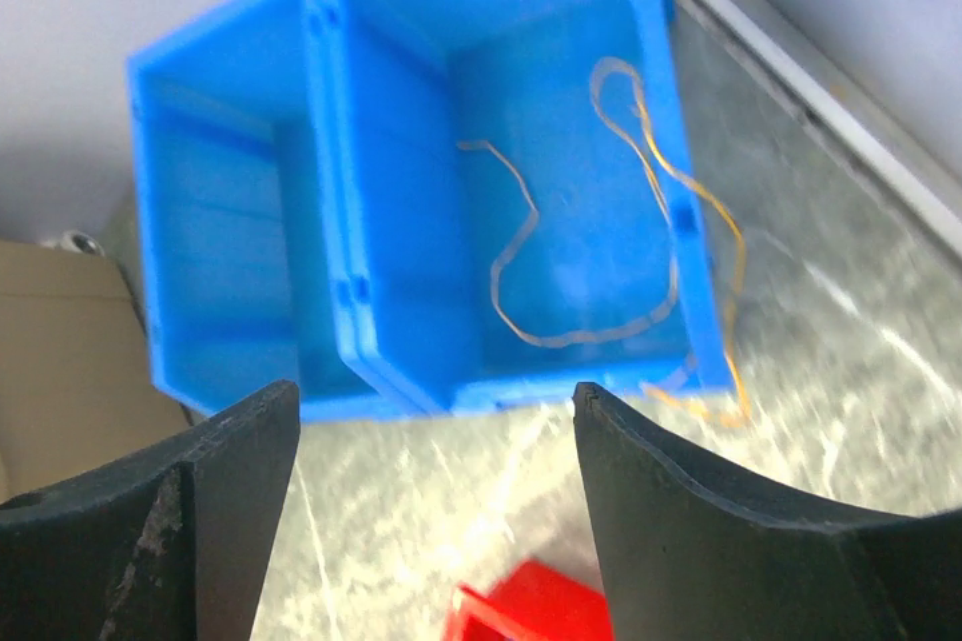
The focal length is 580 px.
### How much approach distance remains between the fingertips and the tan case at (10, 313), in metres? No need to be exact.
0.18

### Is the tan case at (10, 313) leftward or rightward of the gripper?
left

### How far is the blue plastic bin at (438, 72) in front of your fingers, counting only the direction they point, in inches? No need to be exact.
11

